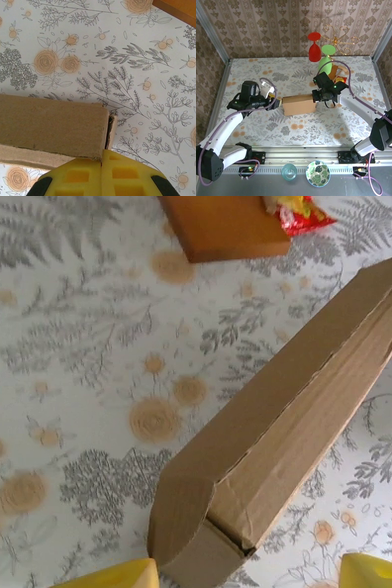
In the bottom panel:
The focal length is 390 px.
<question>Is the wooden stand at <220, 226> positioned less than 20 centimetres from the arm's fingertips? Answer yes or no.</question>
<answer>No.</answer>
